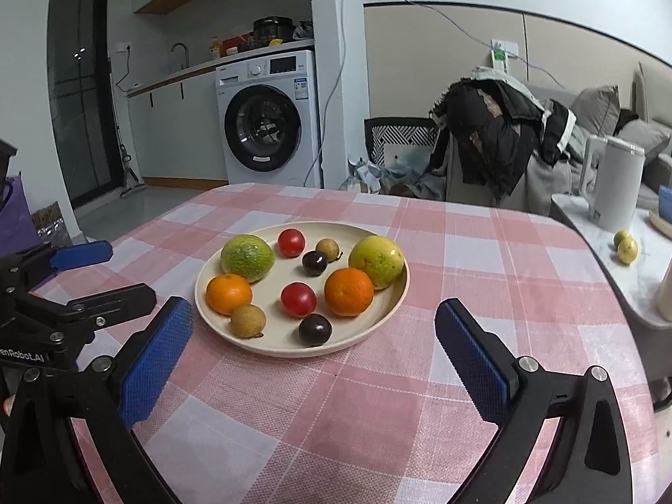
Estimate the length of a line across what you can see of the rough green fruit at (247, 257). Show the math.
True span: about 5.1 cm
Edge pixels: (223, 248), (272, 266)
Span in the image = sqrt((272 - 223)^2 + (266 - 248)^2) = 52 px
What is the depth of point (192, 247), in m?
0.369
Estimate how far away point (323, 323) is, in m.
0.209
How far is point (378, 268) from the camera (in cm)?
24.3
